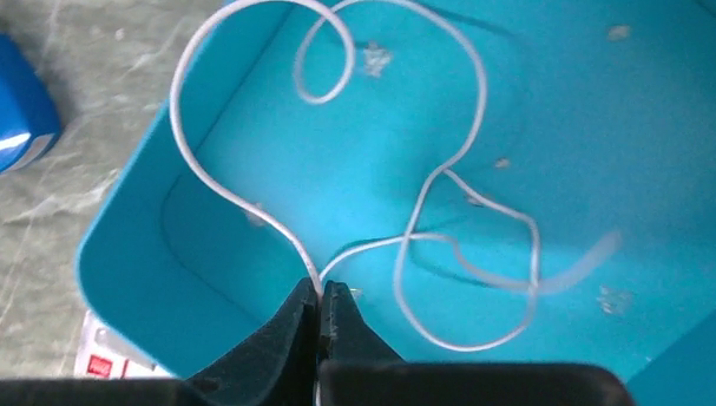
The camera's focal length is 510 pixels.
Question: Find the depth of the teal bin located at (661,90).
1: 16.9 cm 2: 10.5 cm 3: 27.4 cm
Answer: 1: 16.9 cm

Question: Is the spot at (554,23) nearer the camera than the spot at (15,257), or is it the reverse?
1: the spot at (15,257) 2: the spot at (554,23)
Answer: 2: the spot at (554,23)

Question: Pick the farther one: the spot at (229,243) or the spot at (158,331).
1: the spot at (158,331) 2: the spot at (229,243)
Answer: 2: the spot at (229,243)

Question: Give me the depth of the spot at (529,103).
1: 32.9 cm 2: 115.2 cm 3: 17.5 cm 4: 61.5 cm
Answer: 3: 17.5 cm

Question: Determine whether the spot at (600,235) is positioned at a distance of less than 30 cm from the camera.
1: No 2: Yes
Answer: 2: Yes

